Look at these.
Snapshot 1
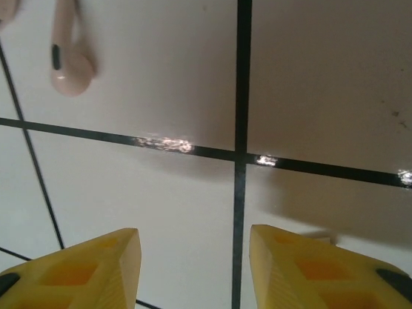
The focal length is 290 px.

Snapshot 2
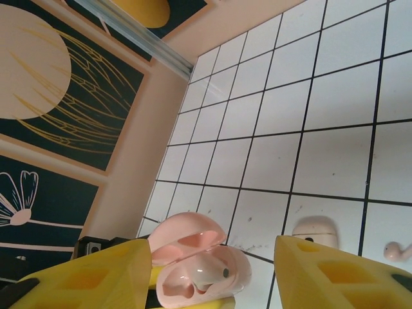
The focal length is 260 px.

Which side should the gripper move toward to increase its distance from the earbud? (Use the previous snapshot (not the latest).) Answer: right
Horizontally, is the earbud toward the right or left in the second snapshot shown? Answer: right
